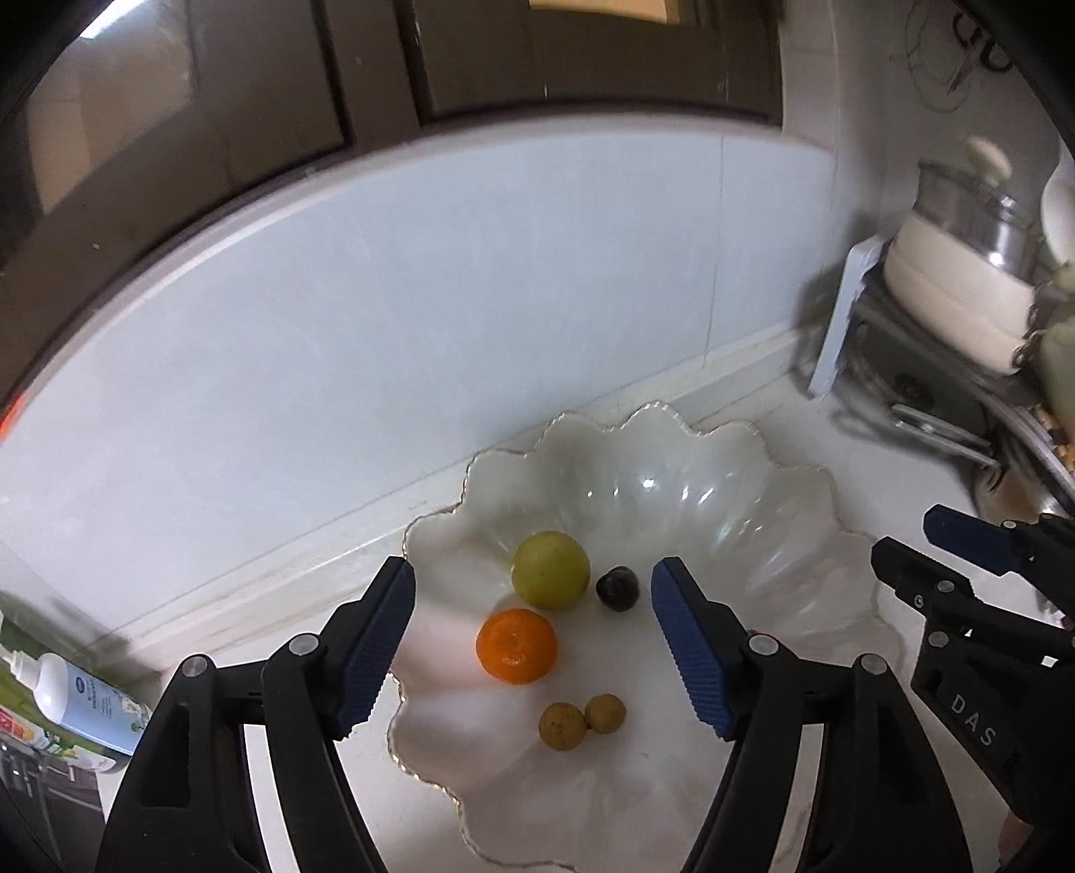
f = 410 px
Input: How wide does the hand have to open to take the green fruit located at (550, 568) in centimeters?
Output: ~4.6cm
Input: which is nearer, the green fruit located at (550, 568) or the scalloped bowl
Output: the green fruit
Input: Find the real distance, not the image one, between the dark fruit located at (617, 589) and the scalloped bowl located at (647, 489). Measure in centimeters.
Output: ~7.8cm
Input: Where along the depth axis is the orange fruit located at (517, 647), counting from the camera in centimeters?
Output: ~20.6cm
